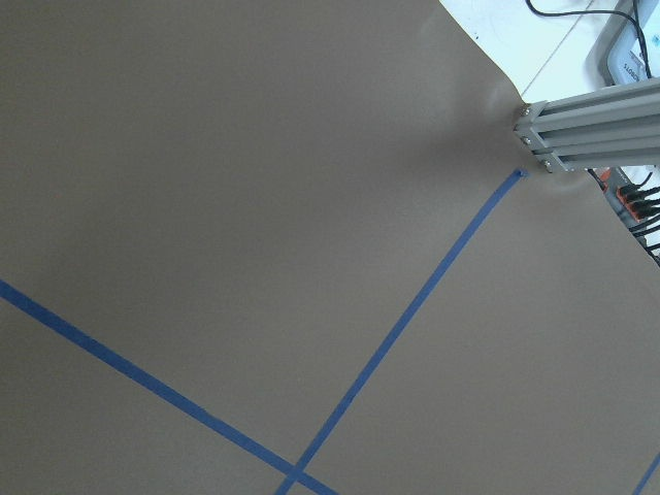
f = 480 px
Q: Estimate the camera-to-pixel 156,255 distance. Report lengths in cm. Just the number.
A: 36.4
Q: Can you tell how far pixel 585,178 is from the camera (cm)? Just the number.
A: 48.8
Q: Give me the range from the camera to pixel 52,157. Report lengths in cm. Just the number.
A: 33.5
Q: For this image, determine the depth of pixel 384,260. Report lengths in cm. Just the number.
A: 42.7
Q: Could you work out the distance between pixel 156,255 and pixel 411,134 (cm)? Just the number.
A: 23.7
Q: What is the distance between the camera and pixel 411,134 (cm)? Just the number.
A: 42.3
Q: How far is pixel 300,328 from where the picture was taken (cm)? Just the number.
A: 40.8
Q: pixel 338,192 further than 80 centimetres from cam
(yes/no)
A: no
